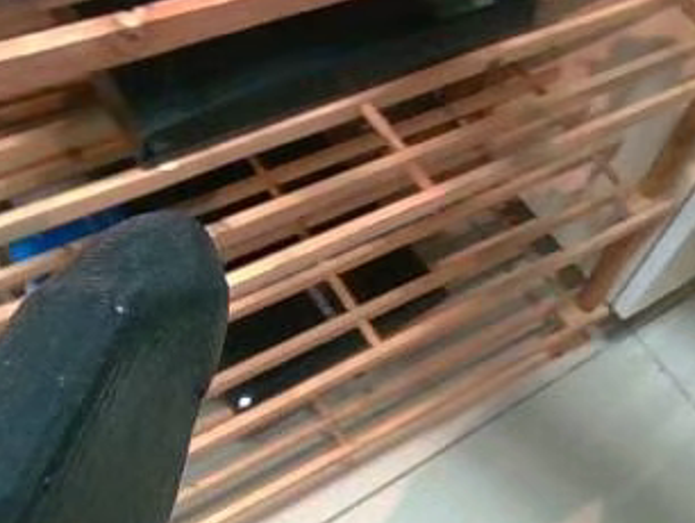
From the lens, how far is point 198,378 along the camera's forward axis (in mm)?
95

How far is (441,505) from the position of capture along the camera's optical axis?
0.879m

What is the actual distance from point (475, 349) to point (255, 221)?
50.5 centimetres

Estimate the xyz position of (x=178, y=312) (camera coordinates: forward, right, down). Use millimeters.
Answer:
(85, -15, 4)

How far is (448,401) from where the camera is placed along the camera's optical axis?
35.84 inches

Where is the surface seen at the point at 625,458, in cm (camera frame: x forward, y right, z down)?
(90.8, 27.7, 19.5)

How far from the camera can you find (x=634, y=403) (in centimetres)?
93.3

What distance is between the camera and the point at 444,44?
45.5 centimetres

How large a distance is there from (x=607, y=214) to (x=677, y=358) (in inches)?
8.49

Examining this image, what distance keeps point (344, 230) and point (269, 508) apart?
414 mm

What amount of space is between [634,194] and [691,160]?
73mm

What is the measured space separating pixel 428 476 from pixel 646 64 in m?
0.462

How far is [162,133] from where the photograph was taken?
1.270 ft

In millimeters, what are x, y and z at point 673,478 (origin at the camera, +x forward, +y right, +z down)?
(902, 323, 215)

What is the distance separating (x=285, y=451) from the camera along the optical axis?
855 millimetres

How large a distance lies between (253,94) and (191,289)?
0.324m

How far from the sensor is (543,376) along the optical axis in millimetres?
939

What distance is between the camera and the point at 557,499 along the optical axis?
0.890 metres
